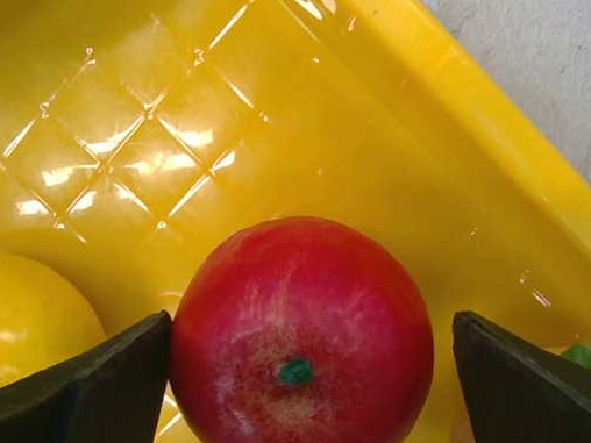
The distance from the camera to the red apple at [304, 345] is 11.3 centimetres.
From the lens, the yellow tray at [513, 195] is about 12.2 centimetres away.
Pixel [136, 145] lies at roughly 18.0 centimetres from the camera.
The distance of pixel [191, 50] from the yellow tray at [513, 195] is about 11.4 centimetres.
